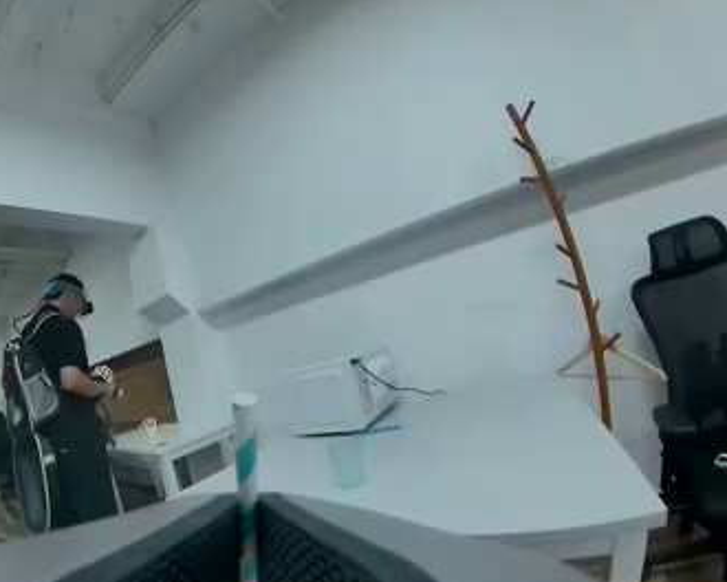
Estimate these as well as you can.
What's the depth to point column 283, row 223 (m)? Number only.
1.7
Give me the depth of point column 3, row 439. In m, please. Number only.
2.2
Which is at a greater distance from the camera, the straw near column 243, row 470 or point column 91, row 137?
point column 91, row 137
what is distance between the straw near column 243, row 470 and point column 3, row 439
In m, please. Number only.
5.0
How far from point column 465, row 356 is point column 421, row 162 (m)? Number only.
0.9
